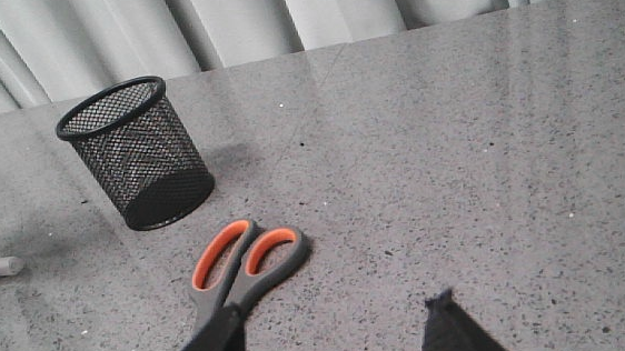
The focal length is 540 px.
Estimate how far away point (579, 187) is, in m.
0.327
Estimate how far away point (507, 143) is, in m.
0.385
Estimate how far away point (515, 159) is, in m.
0.368
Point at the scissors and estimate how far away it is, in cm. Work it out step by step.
Location: (241, 283)
Edges: (196, 308), (283, 226)
Span in the image = sqrt((283 - 196)^2 + (308 - 226)^2) = 120 px
Actual span ≈ 7.6 cm
Distance from the camera = focal length * actual span / span in the image = 540 * 7.6 / 120 = 34.2 cm
